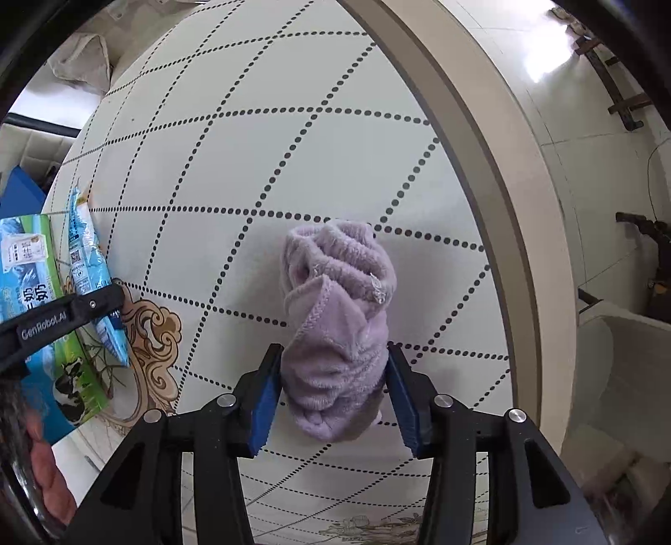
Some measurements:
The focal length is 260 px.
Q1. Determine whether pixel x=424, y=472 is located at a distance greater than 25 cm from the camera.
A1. no

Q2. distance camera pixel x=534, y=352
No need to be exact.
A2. 11 cm

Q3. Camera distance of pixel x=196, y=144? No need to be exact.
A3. 12 cm

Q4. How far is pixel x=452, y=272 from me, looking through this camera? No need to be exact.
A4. 11 cm

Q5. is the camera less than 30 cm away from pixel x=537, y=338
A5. yes

